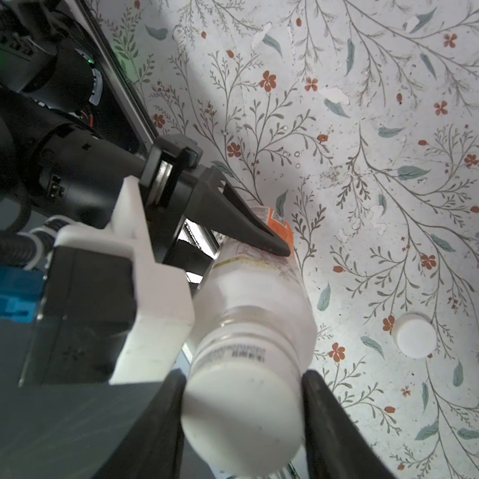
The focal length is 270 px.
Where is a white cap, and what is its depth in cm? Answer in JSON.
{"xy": [412, 331], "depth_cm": 27.5}
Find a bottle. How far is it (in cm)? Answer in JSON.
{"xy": [253, 333], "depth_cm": 9.1}
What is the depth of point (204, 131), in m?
0.301
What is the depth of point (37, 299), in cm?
7.9
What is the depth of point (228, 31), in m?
0.293
